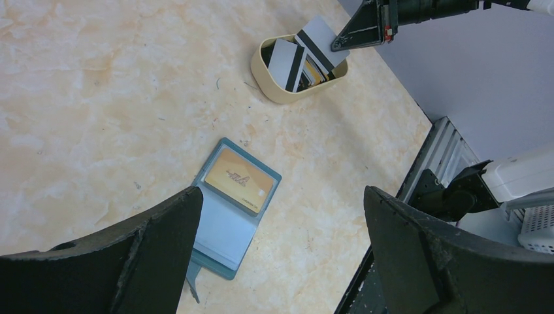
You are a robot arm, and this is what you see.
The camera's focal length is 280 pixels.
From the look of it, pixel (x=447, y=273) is 7.4 centimetres from the camera.
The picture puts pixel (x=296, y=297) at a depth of 38.3 centimetres.
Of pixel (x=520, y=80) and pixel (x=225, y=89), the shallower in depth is pixel (x=225, y=89).
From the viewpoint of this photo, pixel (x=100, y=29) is 35.8 centimetres away.
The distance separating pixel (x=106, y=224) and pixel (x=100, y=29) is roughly 24.6 centimetres.
